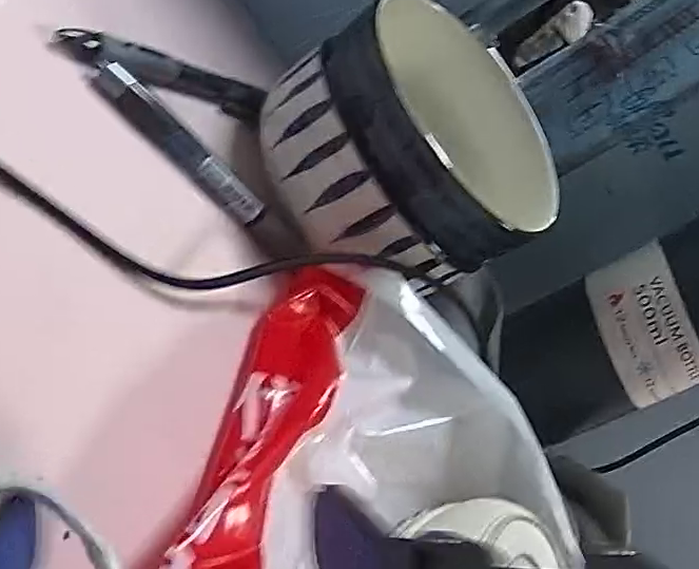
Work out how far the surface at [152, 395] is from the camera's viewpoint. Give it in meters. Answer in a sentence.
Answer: The surface at [152, 395] has a depth from the camera of 0.209 meters.
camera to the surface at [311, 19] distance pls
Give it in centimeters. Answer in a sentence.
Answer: The distance between the lens and the surface at [311, 19] is 39.4 centimeters.
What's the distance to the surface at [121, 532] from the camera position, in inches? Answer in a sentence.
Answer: Looking through the camera, the surface at [121, 532] is about 7.0 inches away.
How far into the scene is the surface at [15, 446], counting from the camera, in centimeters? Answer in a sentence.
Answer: The surface at [15, 446] is at a depth of 16.4 centimeters.
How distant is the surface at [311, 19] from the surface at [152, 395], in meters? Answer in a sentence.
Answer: The actual distance between the surface at [152, 395] and the surface at [311, 19] is close to 0.252 meters.
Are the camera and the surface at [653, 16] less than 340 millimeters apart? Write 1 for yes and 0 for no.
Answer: 0
